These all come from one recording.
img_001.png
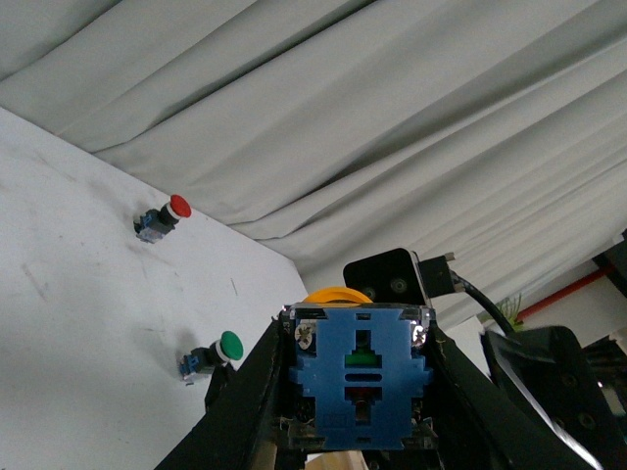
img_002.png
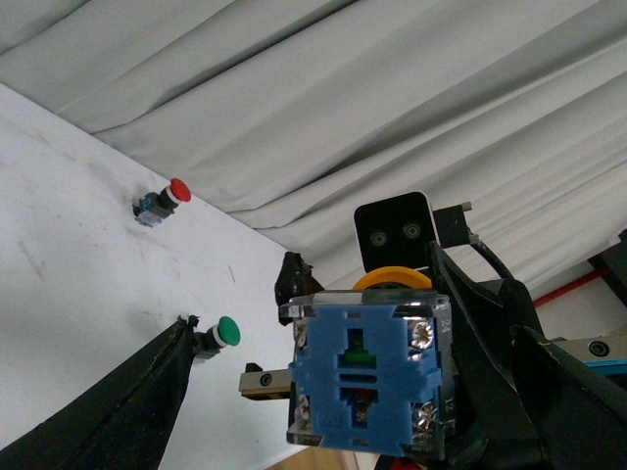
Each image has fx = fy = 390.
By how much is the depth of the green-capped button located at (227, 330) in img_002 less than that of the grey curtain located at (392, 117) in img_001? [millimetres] 218
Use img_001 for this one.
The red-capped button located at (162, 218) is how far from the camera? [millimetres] 539
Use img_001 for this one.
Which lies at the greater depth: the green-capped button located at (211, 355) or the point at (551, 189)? point at (551, 189)
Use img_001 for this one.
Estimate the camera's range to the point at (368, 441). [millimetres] 81
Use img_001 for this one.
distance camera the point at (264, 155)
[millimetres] 660
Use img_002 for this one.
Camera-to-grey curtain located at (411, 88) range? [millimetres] 644
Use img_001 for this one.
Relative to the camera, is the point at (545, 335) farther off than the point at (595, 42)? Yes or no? no
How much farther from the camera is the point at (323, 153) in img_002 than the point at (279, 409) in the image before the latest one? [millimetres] 641
